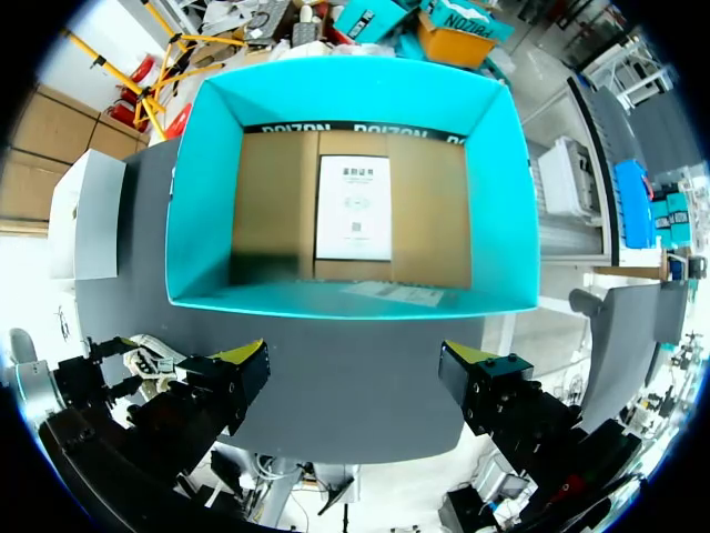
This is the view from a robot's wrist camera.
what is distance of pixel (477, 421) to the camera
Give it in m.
0.066 m

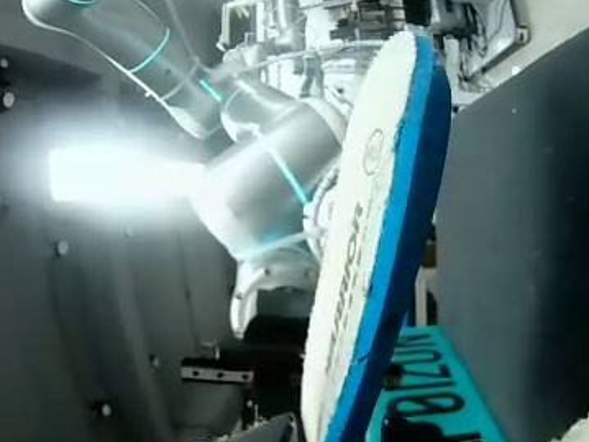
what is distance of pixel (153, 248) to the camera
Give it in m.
3.557 m

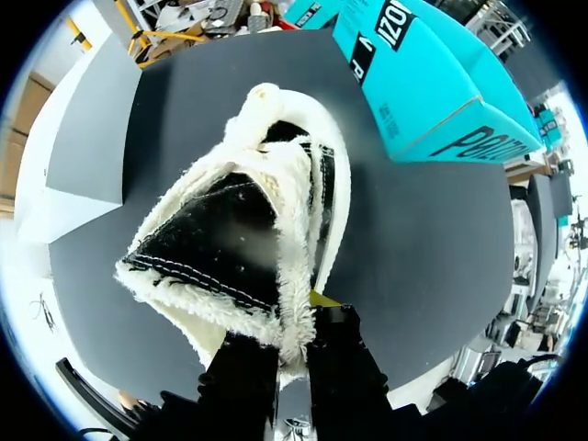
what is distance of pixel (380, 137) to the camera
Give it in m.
0.227 m

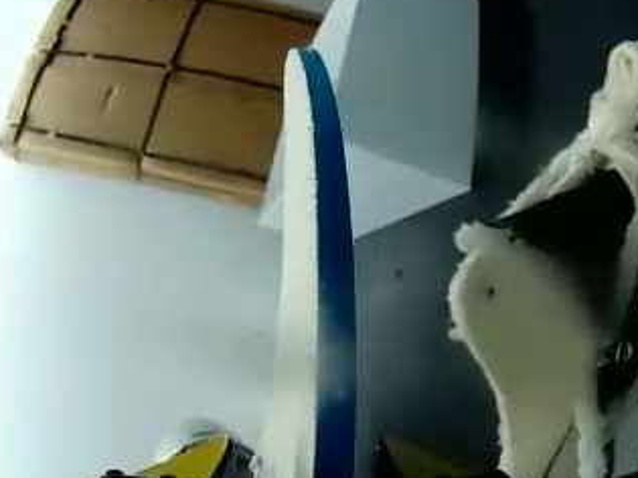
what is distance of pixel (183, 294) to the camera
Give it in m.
1.435 m

